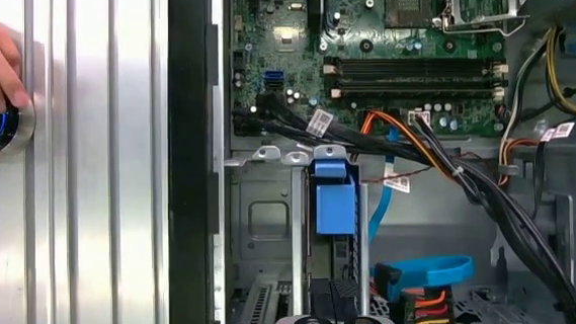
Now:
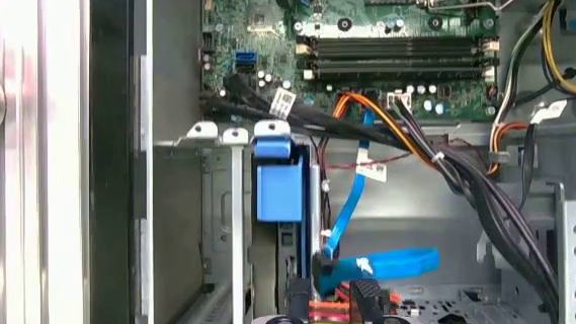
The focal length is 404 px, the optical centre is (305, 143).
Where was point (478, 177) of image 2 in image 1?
[495, 190]
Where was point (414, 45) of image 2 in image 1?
[431, 66]
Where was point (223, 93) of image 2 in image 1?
[254, 109]
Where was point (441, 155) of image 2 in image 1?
[461, 169]
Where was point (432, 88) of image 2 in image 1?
[447, 106]
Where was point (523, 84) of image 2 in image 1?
[527, 102]
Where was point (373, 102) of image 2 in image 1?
[398, 121]
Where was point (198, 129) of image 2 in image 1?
[263, 152]
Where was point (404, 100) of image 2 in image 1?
[424, 118]
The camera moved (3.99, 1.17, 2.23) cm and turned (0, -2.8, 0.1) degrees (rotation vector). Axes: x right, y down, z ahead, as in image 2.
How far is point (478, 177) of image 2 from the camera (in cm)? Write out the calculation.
Same point in image 1: (495, 190)
Lens distortion: small
Without the rotation = (495, 190) rotated by (0, 2.8, -0.1) degrees = (520, 191)
Shift in x = 520 - 478 = 42 px
Pixels from centre = 520 - 305 = 215 px
Depth = (focal length * move right - pixels from centre * move ahead) / shift = (404 * 3.99 - 215 * 2.23) / 42 = (1611.96 - 479.45) / 42 = 1132.51 / 42 = 27.0 cm
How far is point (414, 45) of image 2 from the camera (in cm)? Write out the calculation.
Same point in image 1: (431, 66)
Lens distortion: small
Without the rotation = (431, 66) rotated by (0, 2.8, -0.1) degrees = (453, 64)
Shift in x = 453 - 414 = 39 px
Pixels from centre = 453 - 305 = 148 px
Depth = (focal length * move right - pixels from centre * move ahead) / shift = (404 * 3.99 - 148 * 2.23) / 39 = (1611.96 - 330.04) / 39 = 1281.92 / 39 = 32.9 cm
